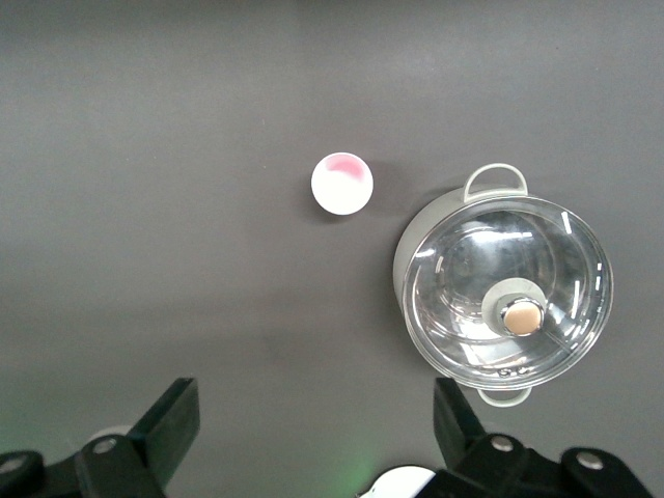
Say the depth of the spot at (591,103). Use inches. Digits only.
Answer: 20.8
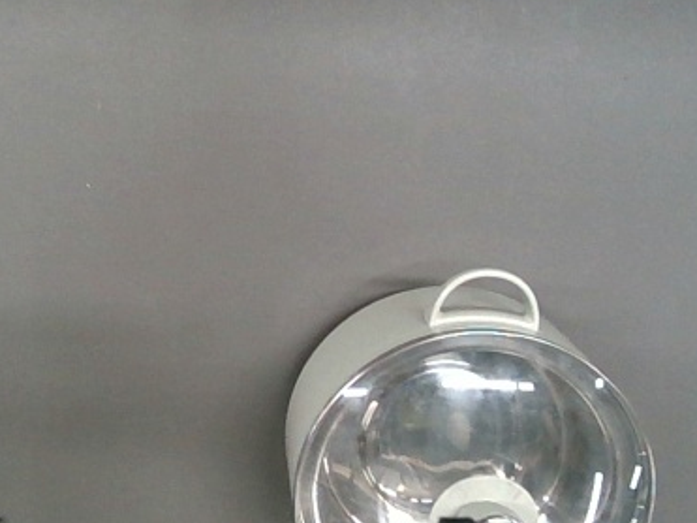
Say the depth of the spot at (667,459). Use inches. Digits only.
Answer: 25.5
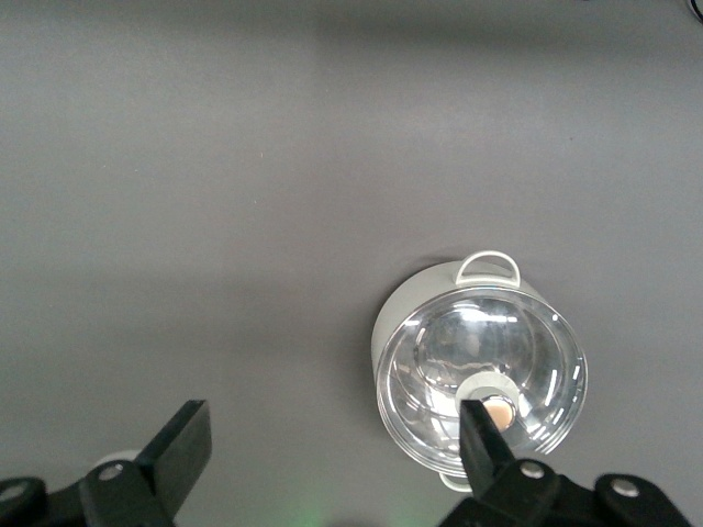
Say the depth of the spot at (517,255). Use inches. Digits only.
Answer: 22.8
